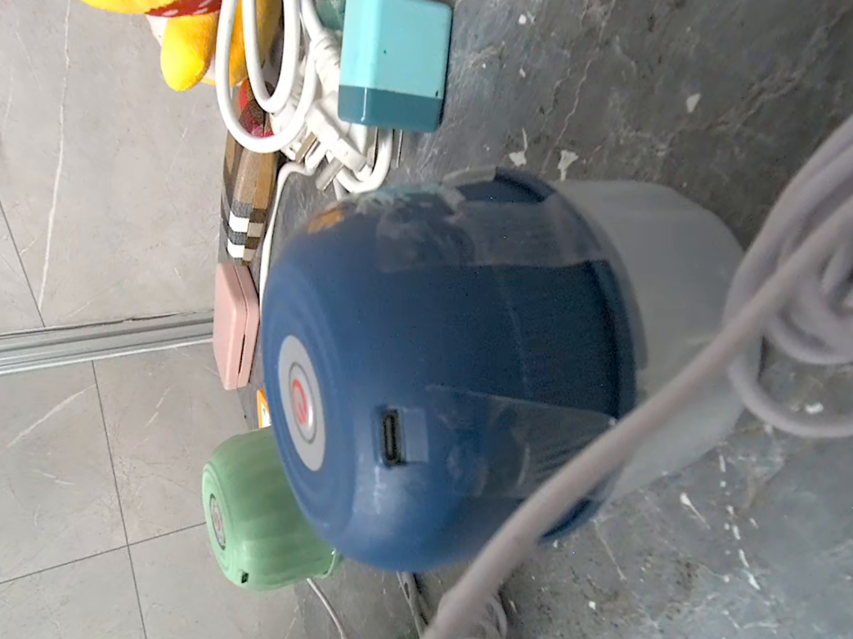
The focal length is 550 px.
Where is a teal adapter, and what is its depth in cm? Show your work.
Location: (395, 24)
Opposite edges: (342, 53), (447, 64)
Span in the image = sqrt((447 - 342)**2 + (64 - 53)**2) = 106 px
Real span ~ 4.3 cm
Depth = focal length * real span / span in the image = 550 * 4.3 / 106 = 22.3 cm
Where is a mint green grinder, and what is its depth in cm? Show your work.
Location: (269, 549)
Opposite edges: (218, 446), (290, 583)
Span in the image = sqrt((290 - 218)**2 + (583 - 446)**2) = 155 px
Real span ~ 7.8 cm
Depth = focal length * real span / span in the image = 550 * 7.8 / 155 = 27.7 cm
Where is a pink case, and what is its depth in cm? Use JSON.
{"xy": [236, 307], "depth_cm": 55.6}
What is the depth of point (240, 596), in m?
0.722
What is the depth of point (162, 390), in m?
0.806
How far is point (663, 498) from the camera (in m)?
0.180
